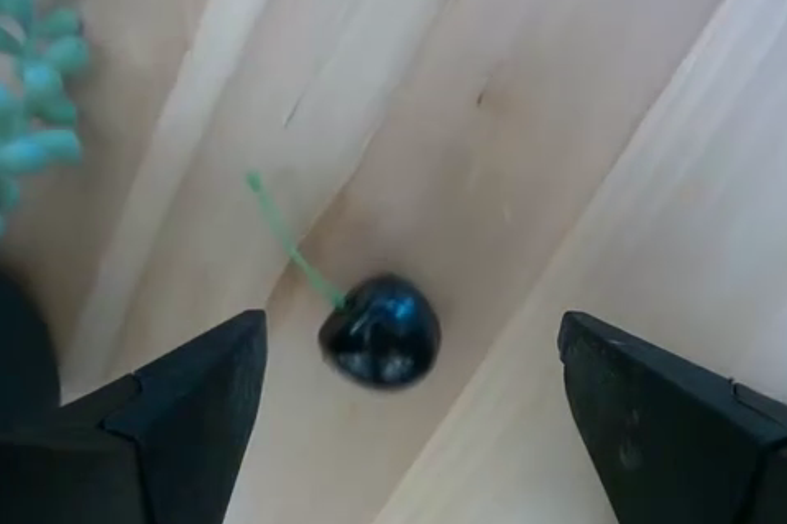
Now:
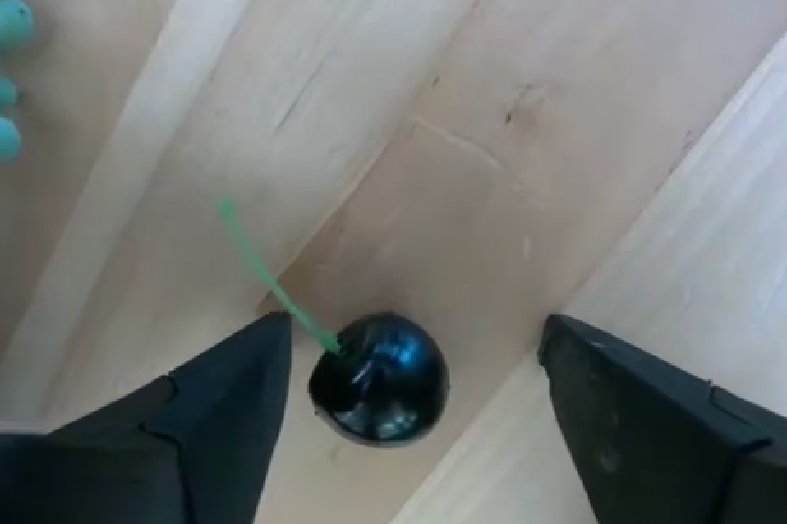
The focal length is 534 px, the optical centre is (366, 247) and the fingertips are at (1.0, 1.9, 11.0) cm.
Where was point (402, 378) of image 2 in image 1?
[397, 329]
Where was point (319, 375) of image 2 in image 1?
[327, 328]
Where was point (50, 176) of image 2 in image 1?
[105, 175]
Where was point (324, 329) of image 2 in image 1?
[336, 289]
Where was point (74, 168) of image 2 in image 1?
[124, 169]
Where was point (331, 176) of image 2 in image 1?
[335, 158]
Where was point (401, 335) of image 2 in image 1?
[397, 294]
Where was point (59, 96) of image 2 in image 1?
[109, 112]
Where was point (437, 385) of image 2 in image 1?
[428, 336]
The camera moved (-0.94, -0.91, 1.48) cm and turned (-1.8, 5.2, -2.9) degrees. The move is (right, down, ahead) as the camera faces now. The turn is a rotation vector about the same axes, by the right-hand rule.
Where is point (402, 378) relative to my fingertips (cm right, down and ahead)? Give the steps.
Same point in image 1: (397, 329)
Lens distortion: small
With the camera's turn undone = (397, 329) rotated by (1.8, -5.2, 2.9) degrees = (345, 312)
Disparity in y = 312 - 378 = -66 px
Pixels from centre = 312 - 247 = 65 px
Depth = (focal length * move down - pixels from centre * move ahead) / disparity = (534 * (-0.91) - 65 * 1.48) / (-66) = (-485.94 - 96.2) / (-66) = -582.14 / (-66) = 8.8 cm
Right of the camera = (x - centre x) * depth / focal length = (402 - 366) * 8.8 / 534 = 0.6 cm
Down from the camera = (y - centre y) * depth / focal length = (378 - 247) * 8.8 / 534 = 2.2 cm
From the fingertips = (right, down, depth) - fingertips = (0.6, 2.2, 8.8) - (1.0, 1.9, 11.0) = (-0.4, 0.3, -2.2) cm
If I closed now, would that point be between the fingertips? yes
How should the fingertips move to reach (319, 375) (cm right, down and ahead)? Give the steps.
Same point in image 1: (327, 328)
Lens distortion: small
With the camera's turn undone = (327, 328) rotated by (1.8, -5.2, 2.9) degrees = (274, 308)
Disparity in y = 308 - 375 = -67 px
Pixels from centre = 308 - 247 = 61 px
Depth = (focal length * move down - pixels from centre * move ahead) / disparity = (534 * (-0.91) - 61 * 1.48) / (-67) = (-485.94 - 90.28) / (-67) = -576.22 / (-67) = 8.6 cm
Right of the camera = (x - centre x) * depth / focal length = (319 - 366) * 8.6 / 534 = -0.8 cm
Down from the camera = (y - centre y) * depth / focal length = (375 - 247) * 8.6 / 534 = 2.1 cm
From the fingertips = (right, down, depth) - fingertips = (-0.8, 2.1, 8.6) - (1.0, 1.9, 11.0) = (-1.8, 0.2, -2.4) cm
If I closed now, would that point be between the fingertips? yes
